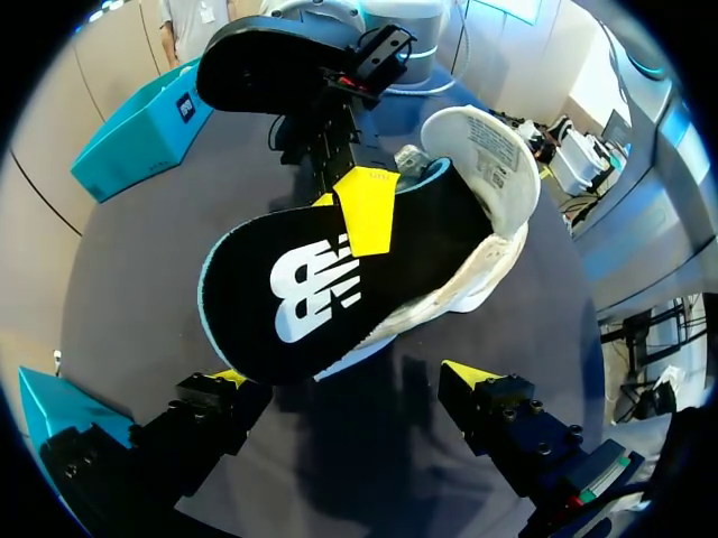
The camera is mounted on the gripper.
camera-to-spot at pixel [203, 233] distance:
24.4 cm
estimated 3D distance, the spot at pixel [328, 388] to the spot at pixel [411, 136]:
36.2 cm
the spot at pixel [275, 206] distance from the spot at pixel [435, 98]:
43.5 cm
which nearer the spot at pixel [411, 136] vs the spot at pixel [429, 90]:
The spot at pixel [411, 136]
